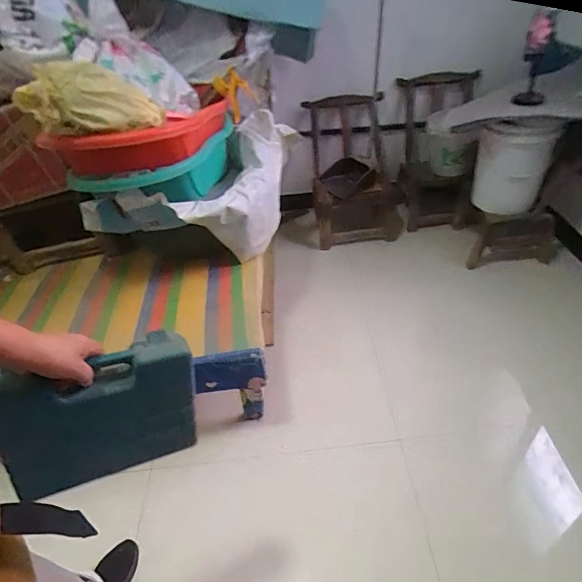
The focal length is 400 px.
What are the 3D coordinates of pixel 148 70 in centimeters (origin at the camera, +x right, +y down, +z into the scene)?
(-41.0, -63.4, 123.5)

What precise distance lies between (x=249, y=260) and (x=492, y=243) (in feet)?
4.685

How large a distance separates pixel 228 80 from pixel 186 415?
3.555 feet

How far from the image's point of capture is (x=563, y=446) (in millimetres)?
2030

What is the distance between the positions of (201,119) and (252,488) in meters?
1.114

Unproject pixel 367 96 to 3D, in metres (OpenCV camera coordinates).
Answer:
(0.363, -0.906, 1.935)

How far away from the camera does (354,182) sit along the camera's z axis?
90.21 inches

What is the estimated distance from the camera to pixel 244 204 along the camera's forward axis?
1282mm

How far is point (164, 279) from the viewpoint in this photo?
4.986 ft

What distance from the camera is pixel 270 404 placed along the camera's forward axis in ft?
4.550

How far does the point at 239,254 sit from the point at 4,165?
790 millimetres

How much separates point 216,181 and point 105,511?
3.425 ft

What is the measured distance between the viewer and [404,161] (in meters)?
2.165

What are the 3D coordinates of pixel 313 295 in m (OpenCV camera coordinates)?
(0.111, 0.027, 1.937)

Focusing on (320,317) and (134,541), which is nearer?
(134,541)

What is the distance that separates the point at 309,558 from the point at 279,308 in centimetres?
106.6

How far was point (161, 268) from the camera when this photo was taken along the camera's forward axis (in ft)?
4.993

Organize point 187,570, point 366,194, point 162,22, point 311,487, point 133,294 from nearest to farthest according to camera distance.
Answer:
point 187,570
point 311,487
point 162,22
point 133,294
point 366,194

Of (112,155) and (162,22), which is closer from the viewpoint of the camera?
(112,155)

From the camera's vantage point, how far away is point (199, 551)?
3.716ft

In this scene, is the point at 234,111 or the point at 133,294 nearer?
the point at 234,111

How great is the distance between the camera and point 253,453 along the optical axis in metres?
1.290

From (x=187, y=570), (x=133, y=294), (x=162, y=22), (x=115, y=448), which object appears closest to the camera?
(x=115, y=448)
